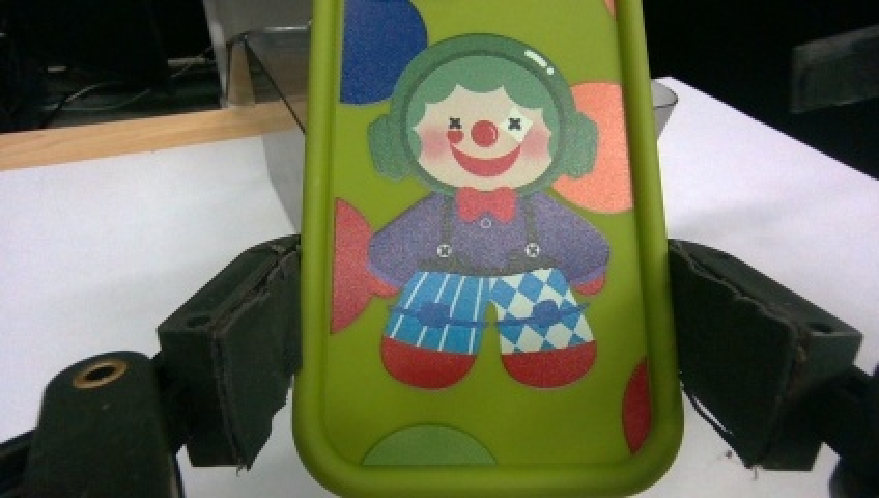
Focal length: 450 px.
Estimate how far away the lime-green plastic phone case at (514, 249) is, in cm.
8.4
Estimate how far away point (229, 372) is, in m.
0.064
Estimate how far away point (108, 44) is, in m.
1.415
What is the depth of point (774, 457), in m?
0.066
